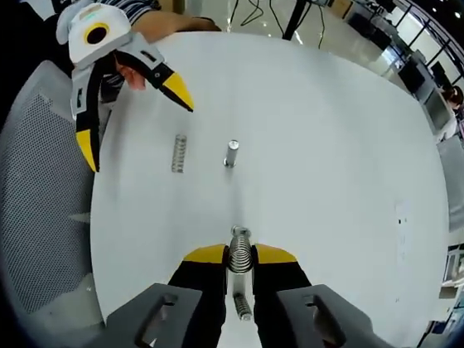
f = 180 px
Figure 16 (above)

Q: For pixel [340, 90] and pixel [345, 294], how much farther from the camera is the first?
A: around 12.8cm
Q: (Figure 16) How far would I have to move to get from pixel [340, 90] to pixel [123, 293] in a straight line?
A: around 57.4cm
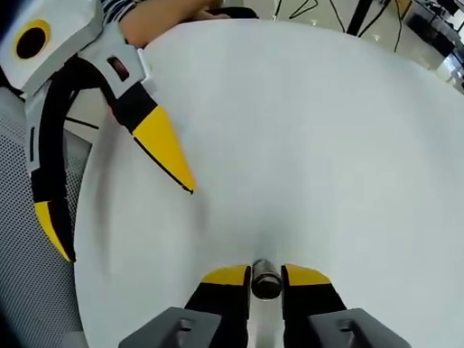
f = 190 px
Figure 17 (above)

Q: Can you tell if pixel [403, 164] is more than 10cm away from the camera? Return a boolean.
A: true
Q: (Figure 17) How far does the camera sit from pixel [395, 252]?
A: around 11.6cm
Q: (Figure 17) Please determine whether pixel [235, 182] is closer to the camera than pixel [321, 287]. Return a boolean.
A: false
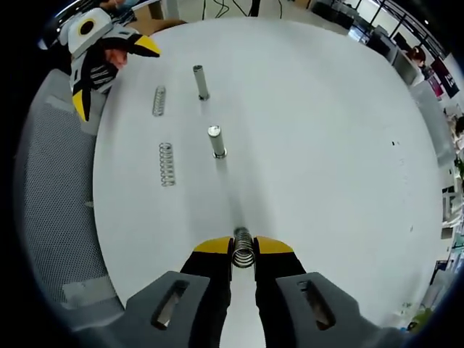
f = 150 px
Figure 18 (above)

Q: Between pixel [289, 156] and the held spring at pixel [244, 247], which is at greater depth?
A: pixel [289, 156]
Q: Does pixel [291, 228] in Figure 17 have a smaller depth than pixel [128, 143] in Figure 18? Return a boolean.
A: true
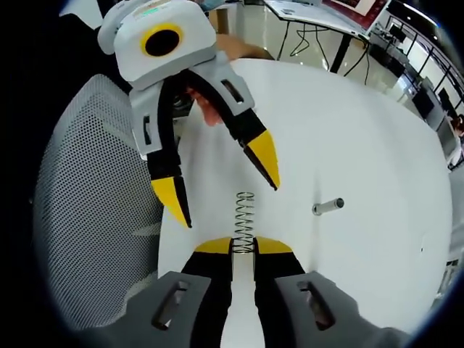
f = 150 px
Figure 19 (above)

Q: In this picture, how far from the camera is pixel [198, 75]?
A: around 10.5cm
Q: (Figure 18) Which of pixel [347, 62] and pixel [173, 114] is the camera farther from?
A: pixel [347, 62]
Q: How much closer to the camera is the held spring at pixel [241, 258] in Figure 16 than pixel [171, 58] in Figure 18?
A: 12.4cm
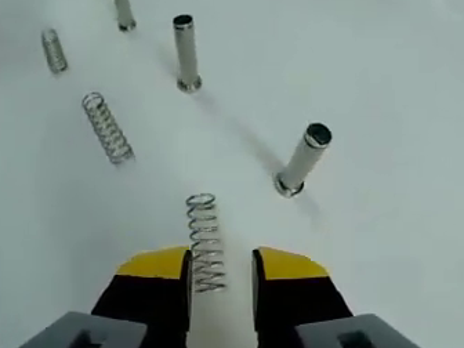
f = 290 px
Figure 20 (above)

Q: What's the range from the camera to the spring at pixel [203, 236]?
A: around 15.3cm
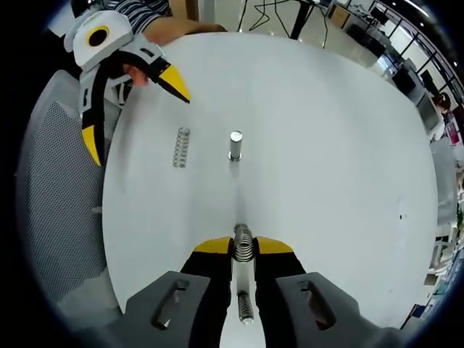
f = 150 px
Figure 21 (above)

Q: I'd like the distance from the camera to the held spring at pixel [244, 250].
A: around 10.4cm
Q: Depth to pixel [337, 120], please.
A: around 22.2cm
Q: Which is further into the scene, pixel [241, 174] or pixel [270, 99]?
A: pixel [270, 99]
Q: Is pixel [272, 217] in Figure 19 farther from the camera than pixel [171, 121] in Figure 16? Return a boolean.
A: false
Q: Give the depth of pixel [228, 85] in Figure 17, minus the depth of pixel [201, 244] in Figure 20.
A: 4.2cm
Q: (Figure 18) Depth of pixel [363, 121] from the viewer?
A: around 20.6cm
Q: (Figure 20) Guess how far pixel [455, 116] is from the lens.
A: around 19.6cm
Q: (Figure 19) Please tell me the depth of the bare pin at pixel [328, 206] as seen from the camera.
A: around 14.9cm
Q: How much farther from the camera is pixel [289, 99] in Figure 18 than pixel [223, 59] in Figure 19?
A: 9.7cm
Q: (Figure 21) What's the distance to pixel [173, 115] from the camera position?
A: around 20.7cm
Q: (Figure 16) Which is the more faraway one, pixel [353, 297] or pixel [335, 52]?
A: pixel [335, 52]
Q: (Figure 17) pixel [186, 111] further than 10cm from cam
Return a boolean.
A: true
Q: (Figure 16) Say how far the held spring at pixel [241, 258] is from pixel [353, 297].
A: around 27.6cm
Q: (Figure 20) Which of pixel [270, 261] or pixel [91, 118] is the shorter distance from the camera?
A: pixel [270, 261]
